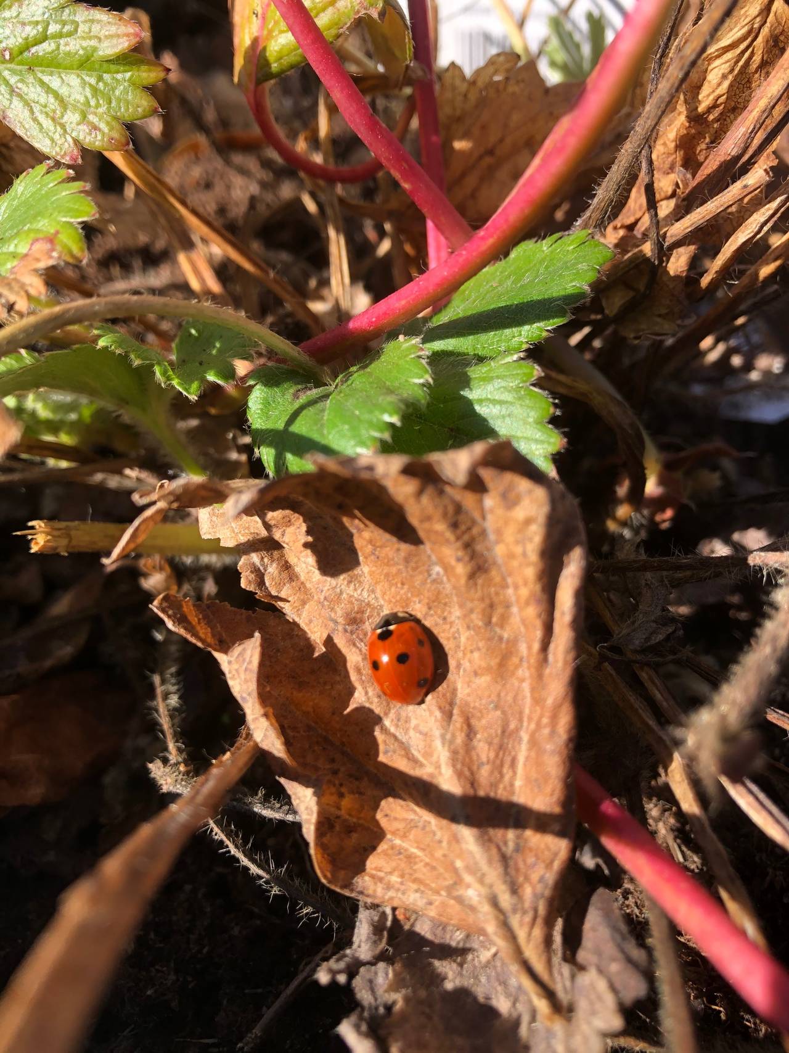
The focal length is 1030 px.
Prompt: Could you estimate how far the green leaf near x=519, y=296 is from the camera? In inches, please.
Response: The green leaf near x=519, y=296 sits about 3.2 inches away.

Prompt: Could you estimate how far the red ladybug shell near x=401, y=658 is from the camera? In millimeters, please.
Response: Estimated at 74 millimeters.

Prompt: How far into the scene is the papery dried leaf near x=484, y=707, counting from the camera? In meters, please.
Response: That's 0.074 meters.

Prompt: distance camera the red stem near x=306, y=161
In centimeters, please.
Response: 10.3 centimeters.

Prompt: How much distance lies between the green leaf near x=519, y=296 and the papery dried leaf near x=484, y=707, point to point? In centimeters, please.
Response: They're about 3.3 centimeters apart.

